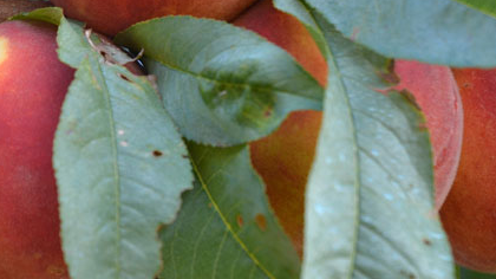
<question>What's the camera depth reading for the green leaf located at (221, 78) in m? A rough figure will do. Tell me briefly.</question>
<answer>It's 0.40 meters away.</answer>
<question>Determine whether the point at (14, 221) is located at a distance greater than 0.9 meters from the camera. True or false?</question>
<answer>false</answer>
<question>If I'm looking through this camera, how far away is the point at (145, 140) in m? A rough figure will do. Tell me briefly.</question>
<answer>It's 0.39 meters away.</answer>
